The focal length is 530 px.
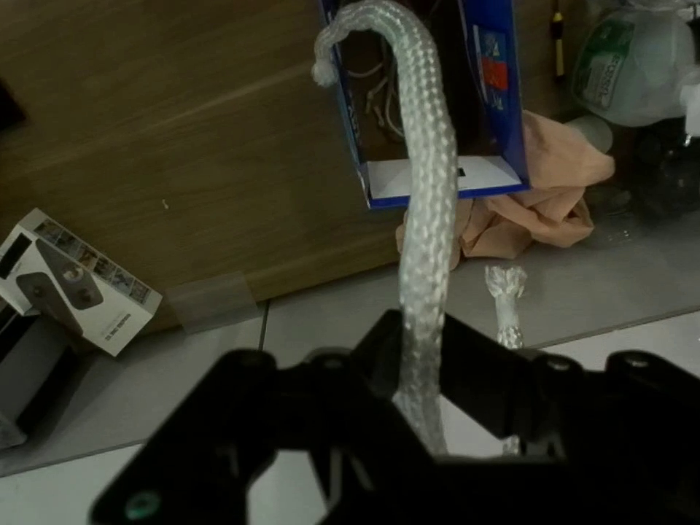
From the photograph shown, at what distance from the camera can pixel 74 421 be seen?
0.786m

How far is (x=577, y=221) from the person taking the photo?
0.734 metres

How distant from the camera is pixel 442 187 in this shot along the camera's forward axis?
0.497ft

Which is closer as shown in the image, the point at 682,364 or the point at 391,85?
the point at 682,364

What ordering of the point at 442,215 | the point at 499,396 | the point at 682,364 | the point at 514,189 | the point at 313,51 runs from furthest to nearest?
the point at 313,51, the point at 682,364, the point at 514,189, the point at 442,215, the point at 499,396

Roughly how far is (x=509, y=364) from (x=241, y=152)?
678 millimetres

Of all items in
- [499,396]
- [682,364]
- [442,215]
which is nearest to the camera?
[499,396]

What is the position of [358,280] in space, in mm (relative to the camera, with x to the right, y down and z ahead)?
(13, 29, 876)

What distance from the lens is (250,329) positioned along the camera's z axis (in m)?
0.867

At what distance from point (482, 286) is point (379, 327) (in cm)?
67.0

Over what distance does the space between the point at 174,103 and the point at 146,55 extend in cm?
6.8

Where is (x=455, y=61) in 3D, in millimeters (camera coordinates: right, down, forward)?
(133, -256, 691)

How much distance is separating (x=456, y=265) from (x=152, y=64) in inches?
20.58

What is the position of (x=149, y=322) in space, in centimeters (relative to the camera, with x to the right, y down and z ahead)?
(-34.1, 10.3, 89.1)

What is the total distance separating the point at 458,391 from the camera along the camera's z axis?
0.143 metres

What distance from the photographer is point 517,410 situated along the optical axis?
0.102m

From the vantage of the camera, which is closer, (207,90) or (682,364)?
(682,364)

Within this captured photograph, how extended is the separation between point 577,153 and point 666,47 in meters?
0.133

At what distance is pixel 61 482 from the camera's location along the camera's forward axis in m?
0.694

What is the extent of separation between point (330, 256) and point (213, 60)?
334 millimetres

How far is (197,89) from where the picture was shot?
705 millimetres

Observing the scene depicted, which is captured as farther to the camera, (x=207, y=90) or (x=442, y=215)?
(x=207, y=90)

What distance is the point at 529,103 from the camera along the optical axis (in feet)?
2.421
